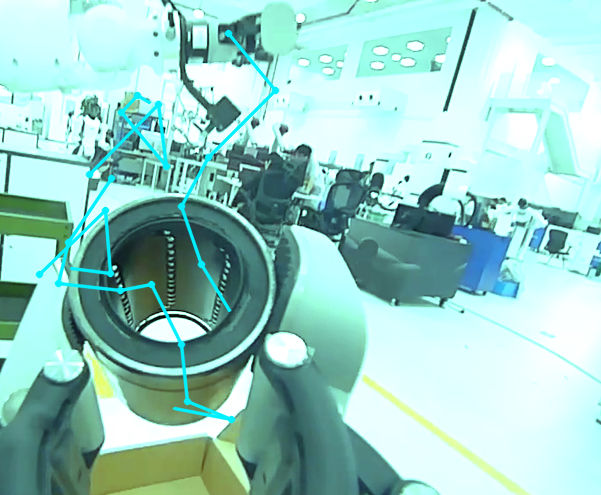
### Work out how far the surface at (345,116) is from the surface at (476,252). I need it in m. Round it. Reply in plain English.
3.3 metres or so.

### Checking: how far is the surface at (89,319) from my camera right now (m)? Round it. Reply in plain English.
Close to 0.1 metres.

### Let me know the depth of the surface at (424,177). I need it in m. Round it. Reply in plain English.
3.8 metres or so.

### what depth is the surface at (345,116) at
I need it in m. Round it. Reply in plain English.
6.6 metres.

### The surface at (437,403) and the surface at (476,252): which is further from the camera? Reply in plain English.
The surface at (476,252) is further.

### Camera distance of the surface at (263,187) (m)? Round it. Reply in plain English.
Depth: 4.3 metres.

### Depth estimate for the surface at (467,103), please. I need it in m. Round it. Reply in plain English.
Roughly 5.8 metres.

